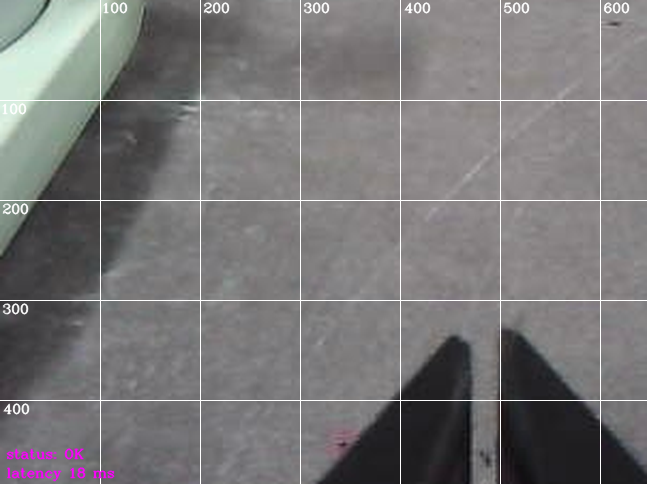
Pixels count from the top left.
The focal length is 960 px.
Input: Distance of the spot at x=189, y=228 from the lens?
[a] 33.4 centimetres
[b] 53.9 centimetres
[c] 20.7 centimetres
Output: a
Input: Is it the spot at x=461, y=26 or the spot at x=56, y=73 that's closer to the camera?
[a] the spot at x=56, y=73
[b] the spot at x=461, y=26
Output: a
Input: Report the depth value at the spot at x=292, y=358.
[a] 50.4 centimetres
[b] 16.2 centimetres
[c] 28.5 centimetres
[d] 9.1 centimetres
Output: c
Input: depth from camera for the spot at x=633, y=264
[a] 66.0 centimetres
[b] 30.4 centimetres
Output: b
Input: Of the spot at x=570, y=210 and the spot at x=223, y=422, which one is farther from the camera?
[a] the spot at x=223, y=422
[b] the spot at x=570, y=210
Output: b
